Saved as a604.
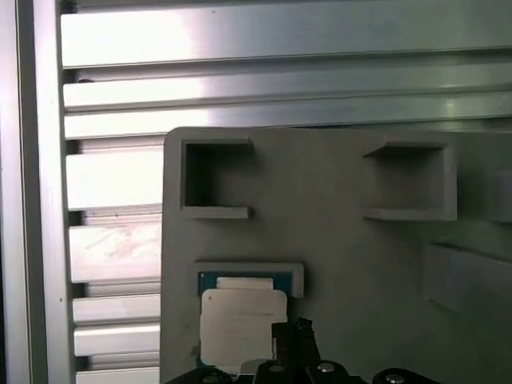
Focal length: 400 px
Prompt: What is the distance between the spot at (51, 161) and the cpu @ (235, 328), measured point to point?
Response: ~13.6 cm

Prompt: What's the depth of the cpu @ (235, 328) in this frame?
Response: Roughly 19.8 cm.

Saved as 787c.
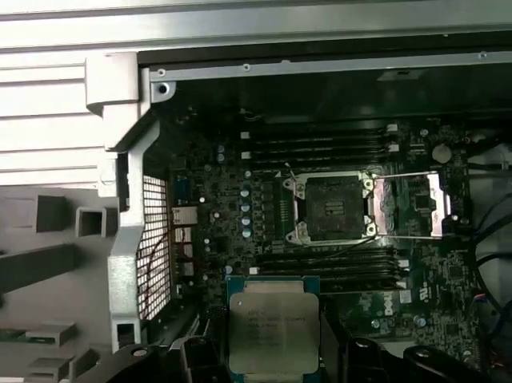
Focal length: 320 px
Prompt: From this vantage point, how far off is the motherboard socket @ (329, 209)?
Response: About 32.7 cm.

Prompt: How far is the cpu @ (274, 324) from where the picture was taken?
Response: Depth: 14.9 cm.

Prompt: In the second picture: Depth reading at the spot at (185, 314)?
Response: Its depth is about 28.4 cm.

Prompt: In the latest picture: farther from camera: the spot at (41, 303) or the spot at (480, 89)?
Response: The spot at (41, 303) is further away.

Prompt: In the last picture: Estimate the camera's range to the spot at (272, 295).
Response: Close to 15.1 cm.

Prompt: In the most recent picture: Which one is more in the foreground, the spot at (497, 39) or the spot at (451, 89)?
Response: The spot at (497, 39), it seems.

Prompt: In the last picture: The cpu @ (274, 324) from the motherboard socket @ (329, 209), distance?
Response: Around 19.6 cm, point to point.

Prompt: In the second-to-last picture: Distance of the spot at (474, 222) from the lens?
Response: Looks like 21.3 cm.

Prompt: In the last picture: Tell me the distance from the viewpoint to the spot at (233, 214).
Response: It's about 32.9 cm away.

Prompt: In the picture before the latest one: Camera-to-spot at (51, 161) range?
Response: Roughly 22.2 cm.

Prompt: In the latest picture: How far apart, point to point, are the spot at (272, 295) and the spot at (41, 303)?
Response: It's about 31.9 cm.

